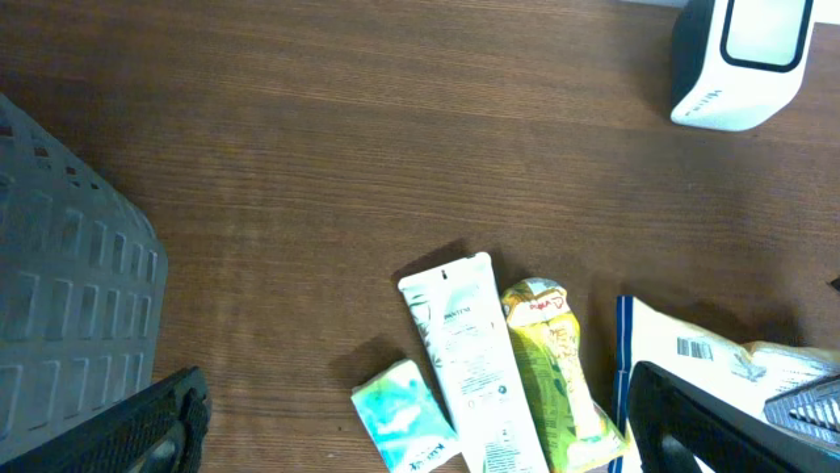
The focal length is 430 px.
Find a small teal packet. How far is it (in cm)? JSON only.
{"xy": [412, 434], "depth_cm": 30.4}
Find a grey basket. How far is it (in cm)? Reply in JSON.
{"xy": [83, 256], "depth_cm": 21.4}
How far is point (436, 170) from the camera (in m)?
0.383
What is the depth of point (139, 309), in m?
0.289
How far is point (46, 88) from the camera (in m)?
0.366
